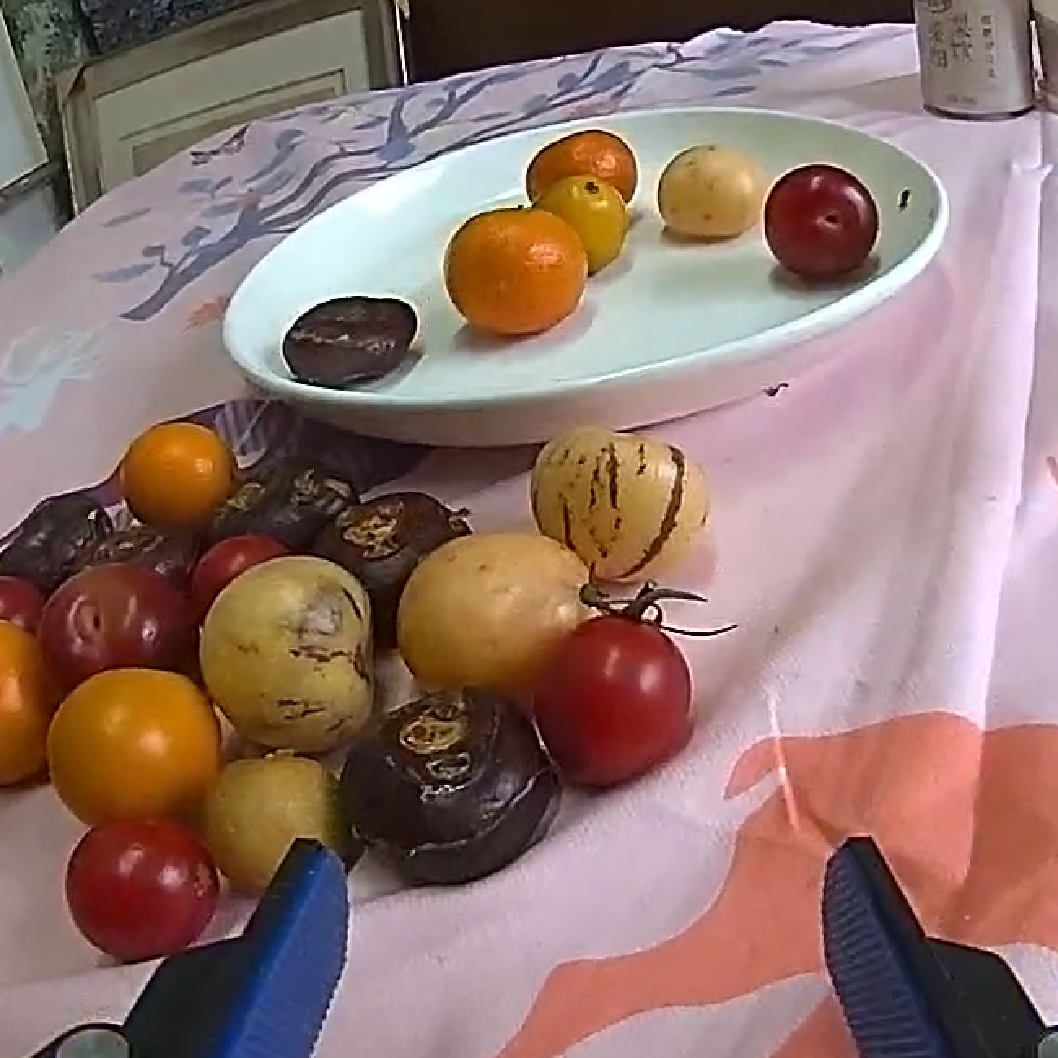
- Suppose a laser rangefinder on the camera measures both. Which reflection returns later, the dark brown fruit at (451, 791) or the drink can at (975, 49)?
- The drink can.
- Which direction, left or right as seen in the image, should the drink can at (975, 49) be nudged to get it closer to the dark brown fruit at (451, 791)?
- Left.
- Suppose a light puff of air blows the drink can at (975, 49) slightly toward the camera's right. Do the drink can at (975, 49) and the dark brown fruit at (451, 791) end up further apart or closer together?
- Further apart.
